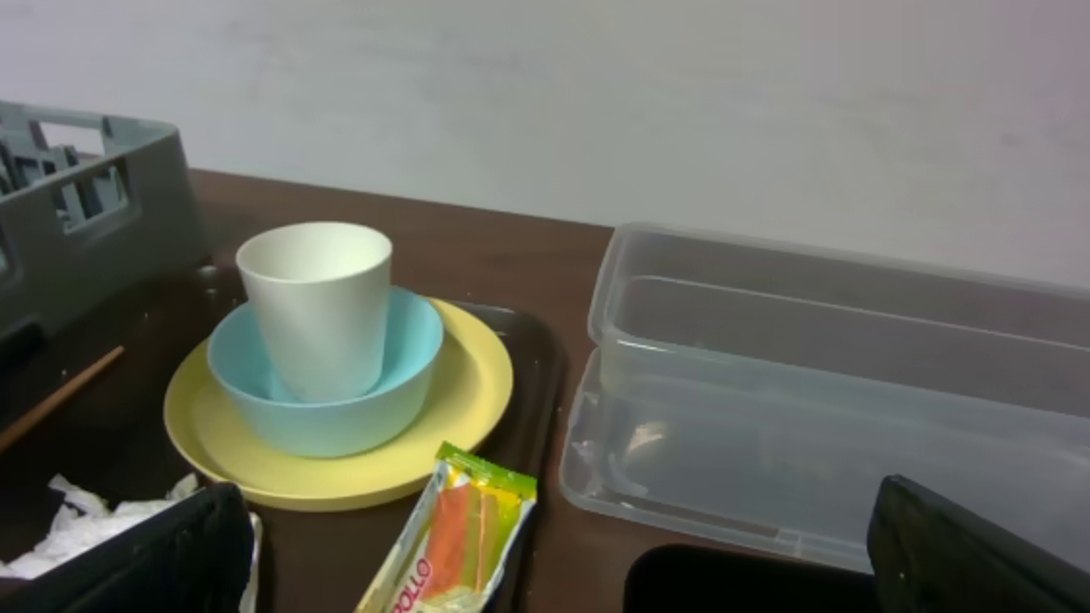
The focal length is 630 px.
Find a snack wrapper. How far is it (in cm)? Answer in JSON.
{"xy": [439, 579], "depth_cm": 25.1}
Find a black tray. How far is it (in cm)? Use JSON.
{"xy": [97, 443], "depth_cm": 31.8}
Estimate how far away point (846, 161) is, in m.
0.540
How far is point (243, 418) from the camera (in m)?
0.320
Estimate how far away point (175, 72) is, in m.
0.612
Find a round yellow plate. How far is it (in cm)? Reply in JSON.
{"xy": [288, 482], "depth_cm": 30.2}
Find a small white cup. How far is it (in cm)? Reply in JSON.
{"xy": [317, 359], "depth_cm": 31.4}
